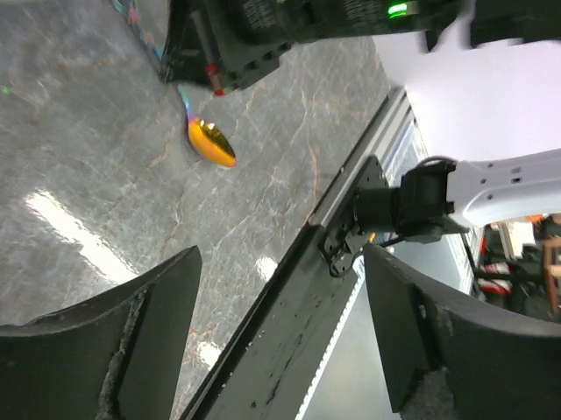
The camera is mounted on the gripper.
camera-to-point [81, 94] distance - 23.7cm.
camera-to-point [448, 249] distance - 80.2cm.
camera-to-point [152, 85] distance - 27.6cm.
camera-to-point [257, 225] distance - 35.5cm.
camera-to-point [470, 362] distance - 6.6cm.
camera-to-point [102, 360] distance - 7.0cm.
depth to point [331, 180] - 46.0cm.
